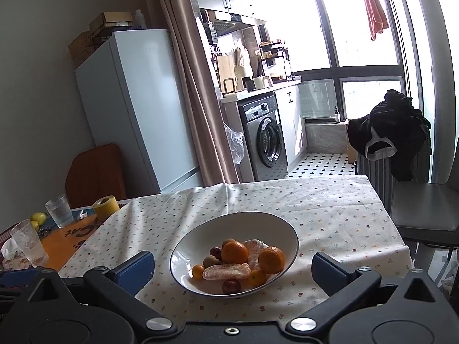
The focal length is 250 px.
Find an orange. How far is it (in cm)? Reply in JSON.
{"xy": [271, 260], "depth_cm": 32.1}
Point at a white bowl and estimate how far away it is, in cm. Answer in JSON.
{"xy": [269, 229], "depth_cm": 42.9}
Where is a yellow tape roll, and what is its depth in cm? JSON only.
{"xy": [104, 206], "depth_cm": 67.8}
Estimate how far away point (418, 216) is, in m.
0.792
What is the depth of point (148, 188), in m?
1.265
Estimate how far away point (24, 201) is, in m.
1.035
